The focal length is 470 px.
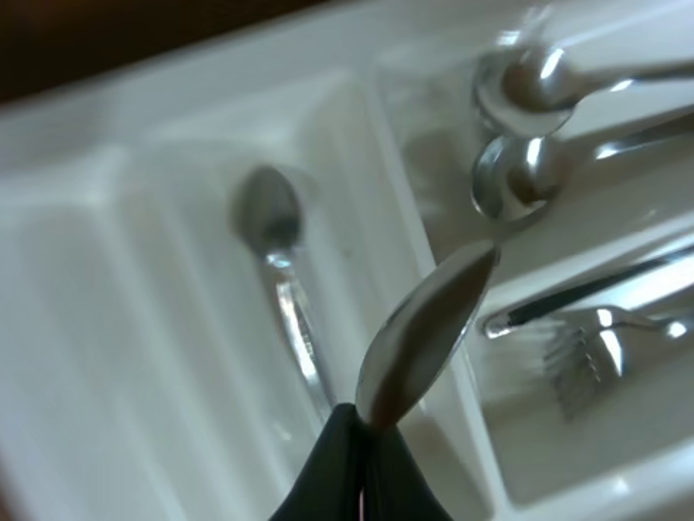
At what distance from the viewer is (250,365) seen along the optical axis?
229mm

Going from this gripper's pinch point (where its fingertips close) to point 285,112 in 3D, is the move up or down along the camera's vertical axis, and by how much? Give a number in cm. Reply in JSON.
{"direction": "up", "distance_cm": 9.2}

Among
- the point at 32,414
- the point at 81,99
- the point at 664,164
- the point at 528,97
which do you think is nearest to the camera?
the point at 81,99

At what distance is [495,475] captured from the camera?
199 millimetres

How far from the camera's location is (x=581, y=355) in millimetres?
244

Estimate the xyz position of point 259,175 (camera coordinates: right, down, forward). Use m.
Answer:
(-0.039, -0.038, 0.214)

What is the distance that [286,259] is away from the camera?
220mm

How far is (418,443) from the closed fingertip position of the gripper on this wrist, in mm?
160

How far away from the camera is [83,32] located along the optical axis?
202 millimetres

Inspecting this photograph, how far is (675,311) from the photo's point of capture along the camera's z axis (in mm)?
247

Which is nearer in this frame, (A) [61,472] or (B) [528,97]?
(A) [61,472]

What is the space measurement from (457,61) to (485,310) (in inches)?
4.67

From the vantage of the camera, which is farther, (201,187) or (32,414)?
(201,187)

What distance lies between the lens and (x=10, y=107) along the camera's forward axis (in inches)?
8.02

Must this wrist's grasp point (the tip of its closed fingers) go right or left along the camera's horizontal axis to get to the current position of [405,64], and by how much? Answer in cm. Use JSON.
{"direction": "right", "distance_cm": 1.9}

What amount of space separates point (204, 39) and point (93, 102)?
0.067m

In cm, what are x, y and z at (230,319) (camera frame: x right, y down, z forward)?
(-5.5, 2.8, 22.4)

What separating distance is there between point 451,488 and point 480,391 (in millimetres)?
50

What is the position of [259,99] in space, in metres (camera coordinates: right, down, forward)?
(-0.031, -0.057, 0.167)

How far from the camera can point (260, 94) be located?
16.6 cm

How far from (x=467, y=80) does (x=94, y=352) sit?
0.682ft

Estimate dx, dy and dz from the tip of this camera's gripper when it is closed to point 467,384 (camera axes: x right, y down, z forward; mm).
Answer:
(47, 17, 98)

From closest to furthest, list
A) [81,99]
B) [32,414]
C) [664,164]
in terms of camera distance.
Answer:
1. [81,99]
2. [32,414]
3. [664,164]

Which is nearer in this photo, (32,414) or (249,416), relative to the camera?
(32,414)

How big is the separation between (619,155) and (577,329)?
0.298 ft

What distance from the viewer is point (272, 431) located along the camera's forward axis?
23.5 centimetres

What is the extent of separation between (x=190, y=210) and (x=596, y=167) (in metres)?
0.197
